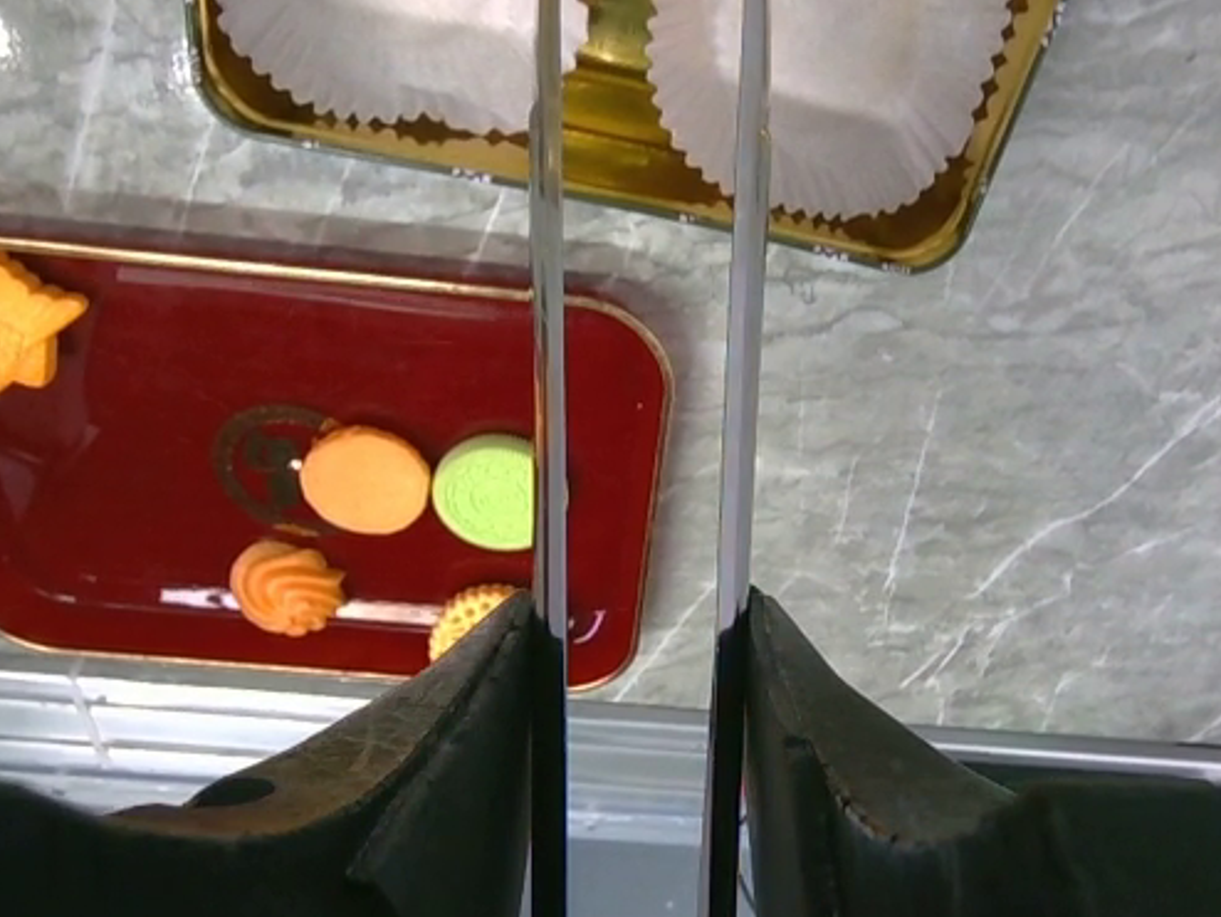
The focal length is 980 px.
Input: Is the strip of image to the left of the orange swirl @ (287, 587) wider than the strip to its right?
Output: no
Input: A vertical line starts at the photo's centre and slides sideways. To cross the tray @ (90, 505) before reaching a side edge, which way should it slide, right or left?
Output: left
Input: To remove the orange swirl from the shot by discarding one half, right or left, which half goes?
Output: left
